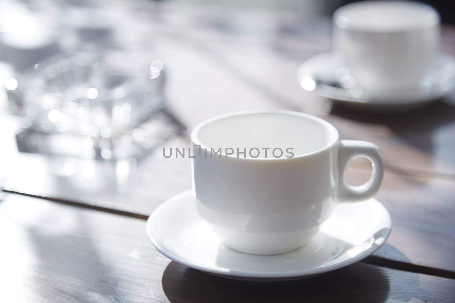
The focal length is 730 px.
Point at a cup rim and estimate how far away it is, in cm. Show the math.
Pixel: (253, 112)
Edge pixels: (192, 131), (338, 134)
Apparent size = √((338 - 192)² + (134 - 131)²) = 146 px
Actual size ≈ 8.5 cm
Distance from the camera = focal length × actual size / apparent size = 730 × 8.5 / 146 = 42.5 cm
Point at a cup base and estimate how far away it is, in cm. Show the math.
Pixel: (265, 240)
Edge pixels: (222, 240), (316, 233)
Apparent size = √((316 - 222)² + (240 - 233)²) = 94 px
Actual size ≈ 5.3 cm
Distance from the camera = focal length × actual size / apparent size = 730 × 5.3 / 94 = 41.2 cm
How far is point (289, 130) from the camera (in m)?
0.45
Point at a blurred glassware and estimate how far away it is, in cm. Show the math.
Pixel: (88, 98)
Edge pixels: (9, 101), (162, 96)
Apparent size = √((162 - 9)² + (101 - 96)²) = 153 px
Actual size ≈ 12.9 cm
Distance from the camera = focal length × actual size / apparent size = 730 × 12.9 / 153 = 61.5 cm
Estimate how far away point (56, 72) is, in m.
0.68
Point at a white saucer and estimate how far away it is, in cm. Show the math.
Pixel: (294, 264)
Edge pixels: (150, 240), (385, 240)
Apparent size = 385 - 150 = 235 px
Actual size ≈ 13.4 cm
Distance from the camera = focal length × actual size / apparent size = 730 × 13.4 / 235 = 41.6 cm
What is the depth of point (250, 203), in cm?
39.5
